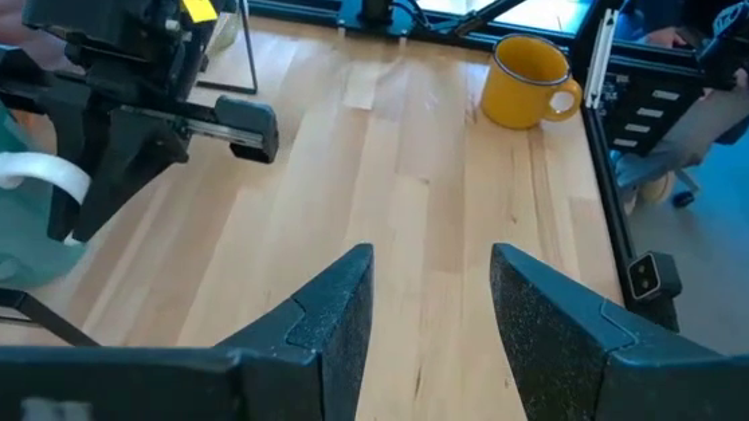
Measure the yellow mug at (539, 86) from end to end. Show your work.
True span ≈ 13.7 cm
Edge pixels: (488, 74), (582, 97)
Span in pixels = √((582 - 488)² + (97 - 74)²) = 97 px
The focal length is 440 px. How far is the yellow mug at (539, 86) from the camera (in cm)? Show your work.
Distance from the camera = focal length × true span / span in pixels = 440 × 13.7 / 97 = 62.1 cm
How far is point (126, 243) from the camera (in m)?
0.482
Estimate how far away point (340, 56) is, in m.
0.722
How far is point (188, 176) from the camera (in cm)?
54.7
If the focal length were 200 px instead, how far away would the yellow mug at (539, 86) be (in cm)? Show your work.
Distance from the camera = focal length × true span / span in pixels = 200 × 13.7 / 97 = 28.2 cm
